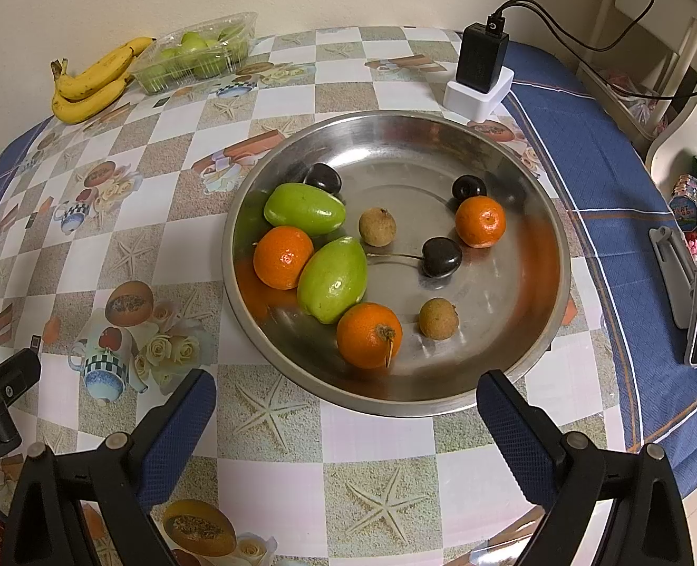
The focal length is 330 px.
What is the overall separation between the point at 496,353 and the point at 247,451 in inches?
6.55

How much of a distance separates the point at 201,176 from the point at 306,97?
0.146 metres

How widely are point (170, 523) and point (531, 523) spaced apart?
23.3cm

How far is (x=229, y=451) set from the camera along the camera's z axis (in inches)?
6.73

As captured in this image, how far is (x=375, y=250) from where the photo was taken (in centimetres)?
22.7

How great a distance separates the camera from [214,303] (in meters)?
0.215

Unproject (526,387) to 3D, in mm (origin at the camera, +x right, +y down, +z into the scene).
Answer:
(118, 69, 182)

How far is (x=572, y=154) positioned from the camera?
0.273 m

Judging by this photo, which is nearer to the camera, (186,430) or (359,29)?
(186,430)

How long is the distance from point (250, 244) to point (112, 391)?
0.157m

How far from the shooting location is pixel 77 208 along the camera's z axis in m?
0.266

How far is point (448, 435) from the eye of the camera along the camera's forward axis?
0.173m

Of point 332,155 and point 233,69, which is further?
point 233,69

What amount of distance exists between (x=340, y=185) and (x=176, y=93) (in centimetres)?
31.1

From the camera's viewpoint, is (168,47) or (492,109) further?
(168,47)

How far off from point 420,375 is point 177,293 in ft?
0.596

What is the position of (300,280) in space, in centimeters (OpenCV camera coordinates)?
(-2.8, -0.1, 18.9)

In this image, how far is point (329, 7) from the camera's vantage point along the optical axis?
1.220 feet

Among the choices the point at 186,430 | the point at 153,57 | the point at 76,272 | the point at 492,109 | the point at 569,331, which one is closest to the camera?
the point at 186,430

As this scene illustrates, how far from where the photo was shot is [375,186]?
0.251m

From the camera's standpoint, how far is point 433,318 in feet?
0.597

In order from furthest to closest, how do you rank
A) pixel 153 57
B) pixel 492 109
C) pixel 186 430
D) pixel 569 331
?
pixel 153 57
pixel 492 109
pixel 569 331
pixel 186 430

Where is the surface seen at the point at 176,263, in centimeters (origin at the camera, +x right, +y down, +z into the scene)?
(-13.6, -1.5, 23.0)
